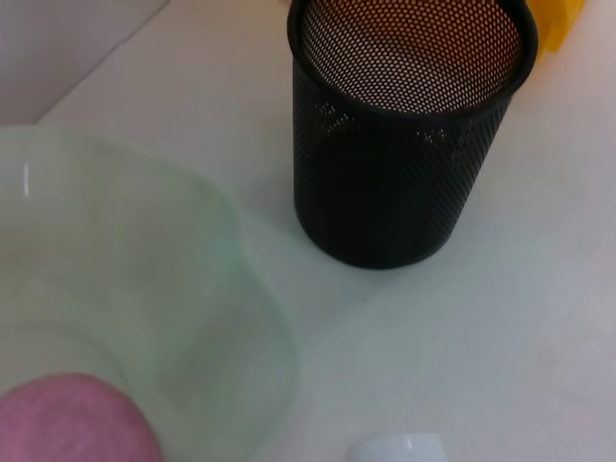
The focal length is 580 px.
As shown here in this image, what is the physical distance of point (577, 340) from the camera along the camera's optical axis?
249mm

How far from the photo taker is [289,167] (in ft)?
0.97

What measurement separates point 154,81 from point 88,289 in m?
0.13

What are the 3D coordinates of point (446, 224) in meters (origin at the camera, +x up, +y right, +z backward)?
(0.004, 0.063, -0.255)

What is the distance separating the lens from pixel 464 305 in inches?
10.13

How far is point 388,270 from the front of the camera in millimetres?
266

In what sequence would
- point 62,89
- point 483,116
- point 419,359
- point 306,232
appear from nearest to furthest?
point 483,116 < point 419,359 < point 306,232 < point 62,89

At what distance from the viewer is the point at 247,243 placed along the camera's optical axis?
273 millimetres

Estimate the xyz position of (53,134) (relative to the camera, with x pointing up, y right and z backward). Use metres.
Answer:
(0.040, -0.099, -0.236)

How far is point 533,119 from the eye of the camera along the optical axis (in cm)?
31.2

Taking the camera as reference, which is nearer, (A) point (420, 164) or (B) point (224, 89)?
(A) point (420, 164)

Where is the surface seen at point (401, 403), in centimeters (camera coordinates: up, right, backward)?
(-6.8, 4.0, -23.5)

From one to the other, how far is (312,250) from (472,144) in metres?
0.10

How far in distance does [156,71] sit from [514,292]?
0.22 m

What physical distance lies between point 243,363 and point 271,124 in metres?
0.14

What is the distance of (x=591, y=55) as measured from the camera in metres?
0.34

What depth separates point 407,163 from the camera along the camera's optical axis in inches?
7.89

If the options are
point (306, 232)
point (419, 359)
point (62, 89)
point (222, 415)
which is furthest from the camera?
point (62, 89)

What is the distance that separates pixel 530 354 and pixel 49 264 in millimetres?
208

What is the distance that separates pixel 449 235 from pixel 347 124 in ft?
0.33

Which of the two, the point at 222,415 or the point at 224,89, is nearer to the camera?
the point at 222,415

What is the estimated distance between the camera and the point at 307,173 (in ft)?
0.77

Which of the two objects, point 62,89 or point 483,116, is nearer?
point 483,116
